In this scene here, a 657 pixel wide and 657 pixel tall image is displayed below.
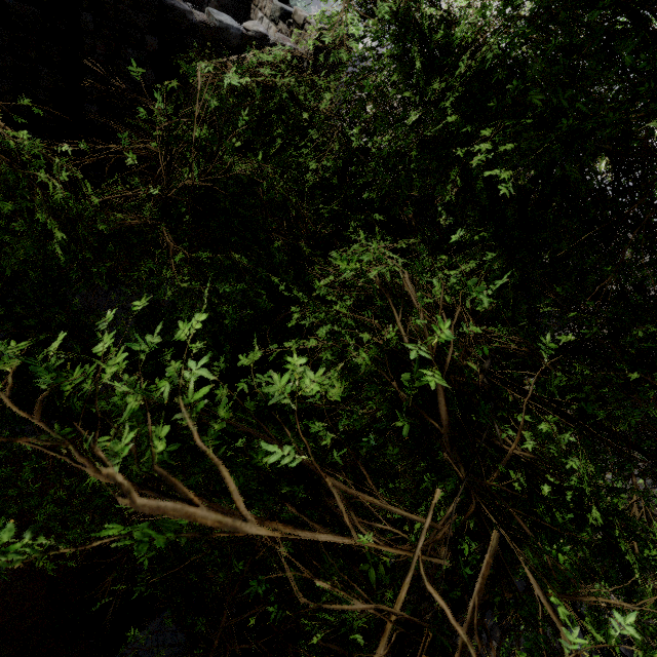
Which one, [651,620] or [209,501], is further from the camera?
[651,620]

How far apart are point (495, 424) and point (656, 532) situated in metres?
1.76

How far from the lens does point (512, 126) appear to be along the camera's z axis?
114 inches

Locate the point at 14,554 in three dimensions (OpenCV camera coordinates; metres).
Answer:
(-0.56, 0.40, 0.59)

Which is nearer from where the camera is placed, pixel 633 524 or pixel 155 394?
pixel 155 394

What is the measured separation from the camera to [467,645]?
0.72m

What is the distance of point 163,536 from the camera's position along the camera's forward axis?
2.37 ft

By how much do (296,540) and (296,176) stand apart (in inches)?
206

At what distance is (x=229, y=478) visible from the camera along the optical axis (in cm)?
78

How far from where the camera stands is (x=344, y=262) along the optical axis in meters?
2.06

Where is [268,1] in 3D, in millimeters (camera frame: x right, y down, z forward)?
(-1870, -10179, 10227)

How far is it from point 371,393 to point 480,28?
2.39 m

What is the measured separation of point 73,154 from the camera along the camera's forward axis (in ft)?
27.6

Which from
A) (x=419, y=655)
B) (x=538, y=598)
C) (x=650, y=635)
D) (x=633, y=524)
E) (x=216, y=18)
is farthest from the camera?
(x=216, y=18)

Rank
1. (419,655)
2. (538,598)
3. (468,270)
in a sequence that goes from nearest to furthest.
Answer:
(419,655), (538,598), (468,270)

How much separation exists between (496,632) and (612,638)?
3.26 metres

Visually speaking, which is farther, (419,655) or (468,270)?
(468,270)

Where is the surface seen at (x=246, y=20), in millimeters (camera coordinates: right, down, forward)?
(-2797, -10572, 11258)

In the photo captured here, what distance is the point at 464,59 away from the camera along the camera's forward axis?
266 centimetres

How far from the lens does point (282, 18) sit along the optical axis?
9.96 metres

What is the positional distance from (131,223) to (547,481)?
11.8 ft

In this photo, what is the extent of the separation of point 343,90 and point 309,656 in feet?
20.3

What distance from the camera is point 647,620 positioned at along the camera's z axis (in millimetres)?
13586
